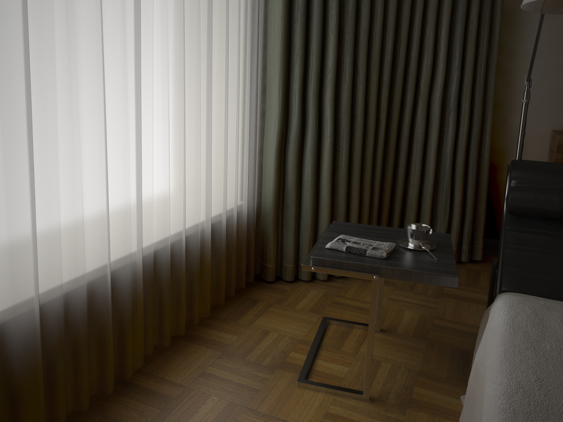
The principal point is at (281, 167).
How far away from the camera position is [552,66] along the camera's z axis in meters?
3.12

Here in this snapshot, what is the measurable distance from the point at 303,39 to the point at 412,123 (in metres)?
0.93

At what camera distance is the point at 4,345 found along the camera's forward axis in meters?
1.37

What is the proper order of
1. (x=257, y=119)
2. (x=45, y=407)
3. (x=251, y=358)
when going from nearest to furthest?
(x=45, y=407), (x=251, y=358), (x=257, y=119)

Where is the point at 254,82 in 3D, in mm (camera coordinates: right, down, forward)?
(-138, -441, 2513)

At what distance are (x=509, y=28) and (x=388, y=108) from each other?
1.05 metres

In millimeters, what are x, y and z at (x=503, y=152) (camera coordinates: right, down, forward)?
(1512, -101, 3310)

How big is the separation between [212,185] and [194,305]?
553mm

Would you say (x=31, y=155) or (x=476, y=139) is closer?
(x=31, y=155)

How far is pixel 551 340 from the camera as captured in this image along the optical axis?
4.31ft

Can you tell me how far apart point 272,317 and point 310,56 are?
1.36 metres

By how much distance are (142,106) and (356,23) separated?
1.42 m

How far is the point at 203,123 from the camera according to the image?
2123mm

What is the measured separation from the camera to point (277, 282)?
281 cm

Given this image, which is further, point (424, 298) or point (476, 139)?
point (476, 139)

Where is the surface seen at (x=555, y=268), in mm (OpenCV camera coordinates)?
(1150, 425, 2041)

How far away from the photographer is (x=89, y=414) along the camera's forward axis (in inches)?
65.6

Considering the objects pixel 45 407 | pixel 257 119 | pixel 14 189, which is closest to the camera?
pixel 14 189

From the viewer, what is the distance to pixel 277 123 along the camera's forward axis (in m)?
2.60

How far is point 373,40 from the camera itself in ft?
8.96

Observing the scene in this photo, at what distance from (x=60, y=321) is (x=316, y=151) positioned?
1.59 meters

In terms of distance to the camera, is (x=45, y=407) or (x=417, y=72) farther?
(x=417, y=72)

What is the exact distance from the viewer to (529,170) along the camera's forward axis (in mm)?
2360
